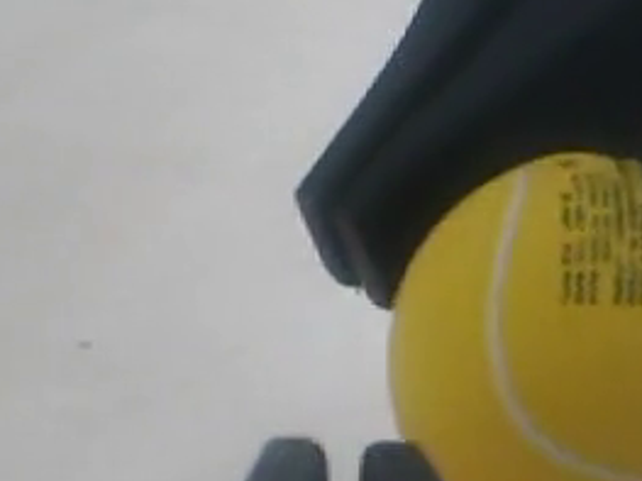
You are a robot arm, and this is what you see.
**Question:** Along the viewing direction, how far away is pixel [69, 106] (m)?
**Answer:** 0.50

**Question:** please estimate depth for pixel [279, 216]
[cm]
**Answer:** 44

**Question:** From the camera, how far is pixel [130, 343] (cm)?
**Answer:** 37

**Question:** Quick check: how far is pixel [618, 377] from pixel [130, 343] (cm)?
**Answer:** 26

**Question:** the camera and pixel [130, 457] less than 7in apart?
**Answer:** no

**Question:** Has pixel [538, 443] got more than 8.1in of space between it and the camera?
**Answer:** no

